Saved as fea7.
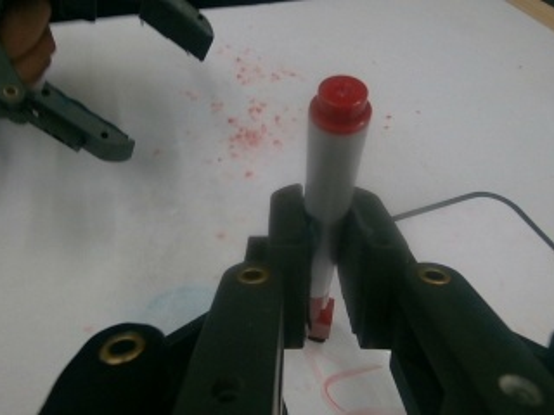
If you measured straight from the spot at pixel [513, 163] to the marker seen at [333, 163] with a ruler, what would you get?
20.9 cm

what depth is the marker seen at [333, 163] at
7.7 cm

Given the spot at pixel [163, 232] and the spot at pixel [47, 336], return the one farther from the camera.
The spot at pixel [163, 232]

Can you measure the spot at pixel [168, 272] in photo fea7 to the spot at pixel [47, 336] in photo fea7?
5.3 cm

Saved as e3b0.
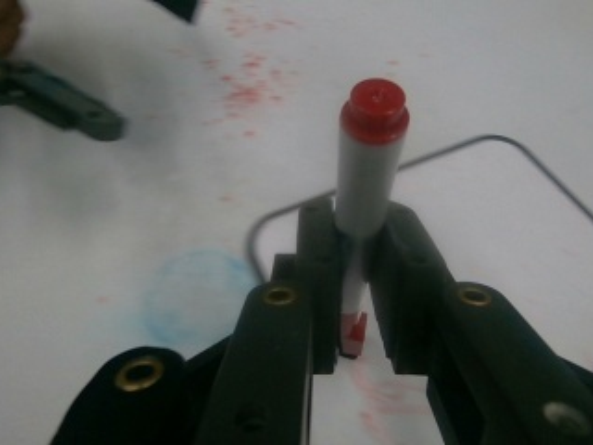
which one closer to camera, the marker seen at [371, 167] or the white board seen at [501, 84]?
The marker

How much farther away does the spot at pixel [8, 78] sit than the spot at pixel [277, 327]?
12.3 cm

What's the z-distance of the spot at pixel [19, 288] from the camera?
17.7 cm

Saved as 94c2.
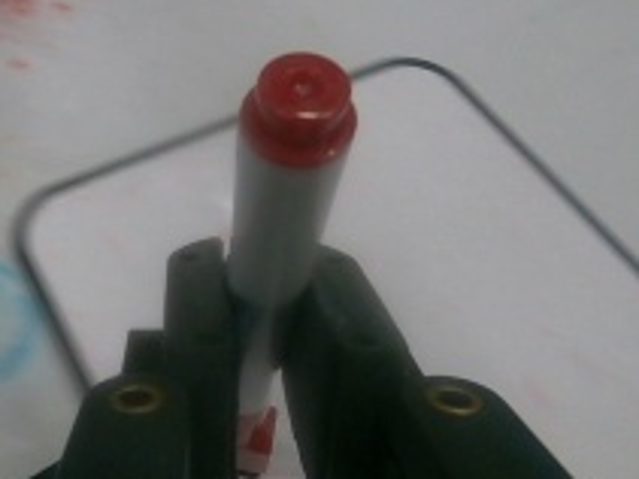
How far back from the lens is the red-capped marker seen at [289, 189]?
7.5 cm

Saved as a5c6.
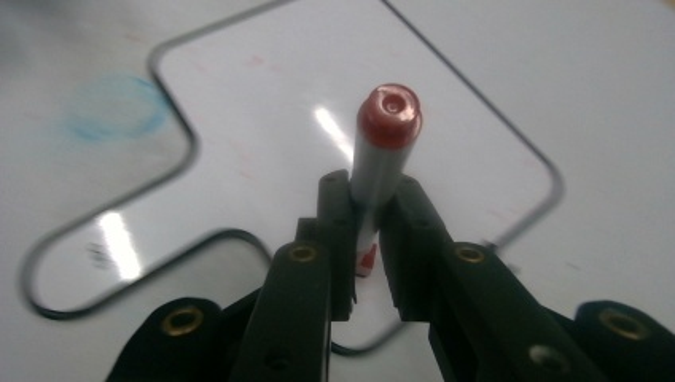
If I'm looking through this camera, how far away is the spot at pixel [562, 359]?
4.7 cm

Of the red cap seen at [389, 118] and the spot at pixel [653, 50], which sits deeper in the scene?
The spot at pixel [653, 50]

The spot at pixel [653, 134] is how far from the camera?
22.2 cm

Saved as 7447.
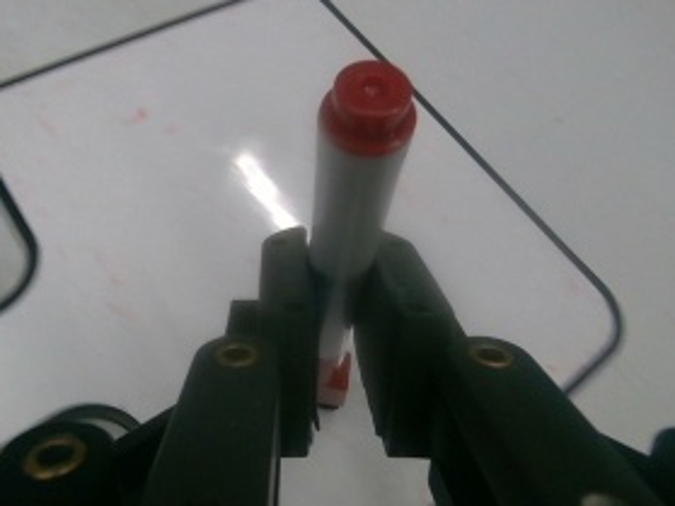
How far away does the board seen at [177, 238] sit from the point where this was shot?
17.2 cm

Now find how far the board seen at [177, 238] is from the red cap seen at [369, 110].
12.1 cm

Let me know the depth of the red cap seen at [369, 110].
6.6 cm

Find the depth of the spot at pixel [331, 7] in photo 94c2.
25.9 cm

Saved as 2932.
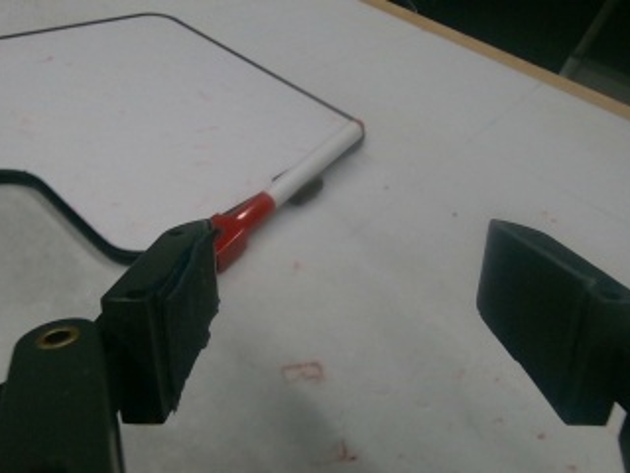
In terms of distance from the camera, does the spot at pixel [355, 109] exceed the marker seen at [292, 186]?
Yep

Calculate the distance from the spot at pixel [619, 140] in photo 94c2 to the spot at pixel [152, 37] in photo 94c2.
16.5 cm

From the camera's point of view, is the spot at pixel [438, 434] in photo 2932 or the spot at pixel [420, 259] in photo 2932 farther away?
The spot at pixel [420, 259] in photo 2932

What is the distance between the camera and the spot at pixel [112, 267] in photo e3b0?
18.2 cm

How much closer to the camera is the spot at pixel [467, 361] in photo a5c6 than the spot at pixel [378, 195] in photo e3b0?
2.1 cm

